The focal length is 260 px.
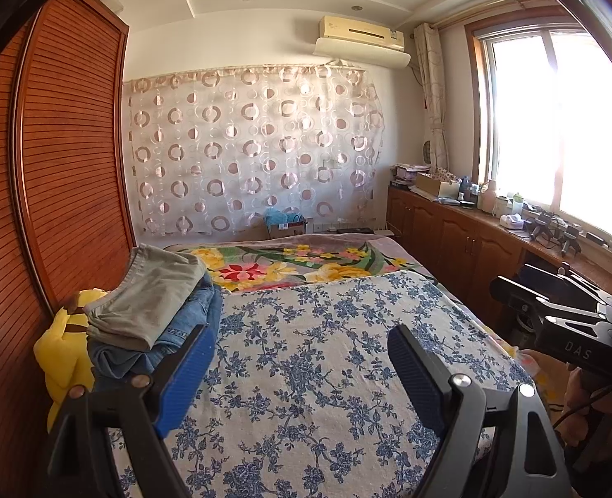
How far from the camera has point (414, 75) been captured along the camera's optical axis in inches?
77.46

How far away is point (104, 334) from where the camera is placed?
0.234 metres

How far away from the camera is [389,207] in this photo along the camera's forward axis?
238.0 centimetres

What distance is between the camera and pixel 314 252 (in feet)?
4.822

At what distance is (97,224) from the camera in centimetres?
81.5

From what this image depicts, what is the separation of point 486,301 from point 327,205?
1.546 metres

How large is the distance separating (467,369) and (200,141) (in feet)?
7.217

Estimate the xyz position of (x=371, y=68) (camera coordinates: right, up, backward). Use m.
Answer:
(0.619, 1.693, -1.889)

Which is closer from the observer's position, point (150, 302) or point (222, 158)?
point (150, 302)

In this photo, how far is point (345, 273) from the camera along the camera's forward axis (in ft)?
4.092

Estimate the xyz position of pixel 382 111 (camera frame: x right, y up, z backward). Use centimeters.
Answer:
(71.8, 128.8, -206.6)

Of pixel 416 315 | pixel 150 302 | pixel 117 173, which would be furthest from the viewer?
pixel 117 173

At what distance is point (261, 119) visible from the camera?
190.6cm

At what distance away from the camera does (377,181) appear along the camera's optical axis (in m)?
2.304

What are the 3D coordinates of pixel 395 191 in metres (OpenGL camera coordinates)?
(0.838, 0.542, -2.259)

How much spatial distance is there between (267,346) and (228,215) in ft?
6.199

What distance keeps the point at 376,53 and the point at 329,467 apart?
2.507 meters

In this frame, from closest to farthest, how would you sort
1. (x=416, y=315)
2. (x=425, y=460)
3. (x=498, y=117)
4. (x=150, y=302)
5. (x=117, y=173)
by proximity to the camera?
(x=425, y=460)
(x=150, y=302)
(x=416, y=315)
(x=117, y=173)
(x=498, y=117)

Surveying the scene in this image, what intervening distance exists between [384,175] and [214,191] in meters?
1.566

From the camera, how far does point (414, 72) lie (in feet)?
6.377

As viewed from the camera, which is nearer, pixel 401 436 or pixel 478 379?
pixel 401 436

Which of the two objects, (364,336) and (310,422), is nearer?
(310,422)

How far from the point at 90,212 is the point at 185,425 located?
973 mm
